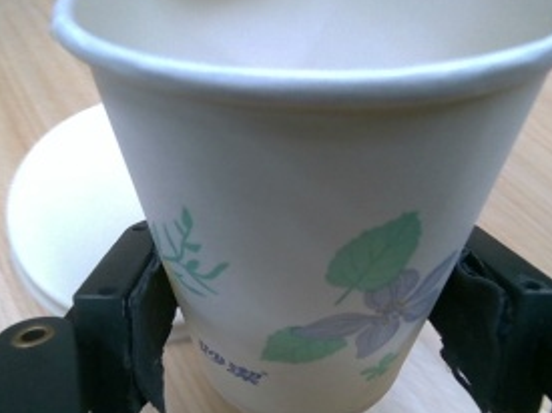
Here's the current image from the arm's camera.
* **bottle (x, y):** no bottle in this image
* **distance camera to point (424, 275):** 6.1 cm
